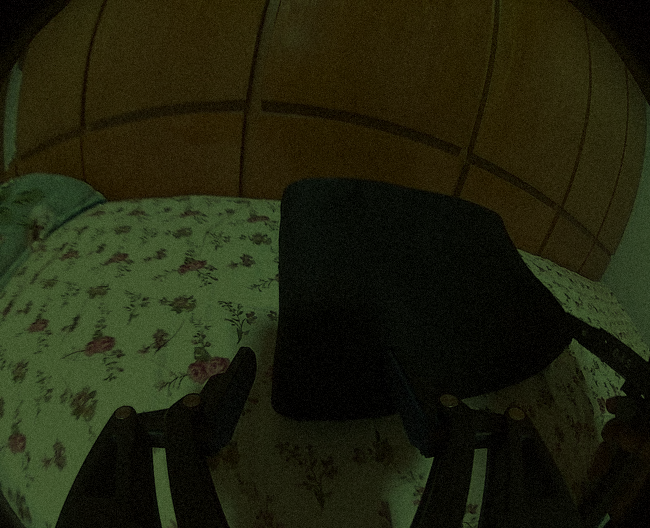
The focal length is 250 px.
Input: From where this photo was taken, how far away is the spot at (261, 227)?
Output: approx. 30.1cm
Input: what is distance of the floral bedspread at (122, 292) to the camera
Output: approx. 17.4cm
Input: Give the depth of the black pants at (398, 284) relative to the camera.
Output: approx. 16.8cm
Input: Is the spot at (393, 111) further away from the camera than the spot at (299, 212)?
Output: yes
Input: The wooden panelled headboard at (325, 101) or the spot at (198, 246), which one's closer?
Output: the spot at (198, 246)
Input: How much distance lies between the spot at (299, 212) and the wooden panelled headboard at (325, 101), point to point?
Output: approx. 24.9cm
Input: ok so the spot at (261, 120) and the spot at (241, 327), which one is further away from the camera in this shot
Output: the spot at (261, 120)
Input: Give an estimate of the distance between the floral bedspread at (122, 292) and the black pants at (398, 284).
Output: approx. 23.6cm
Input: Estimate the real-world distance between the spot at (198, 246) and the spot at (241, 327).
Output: approx. 12.5cm
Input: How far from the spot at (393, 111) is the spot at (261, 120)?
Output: approx. 21.3cm
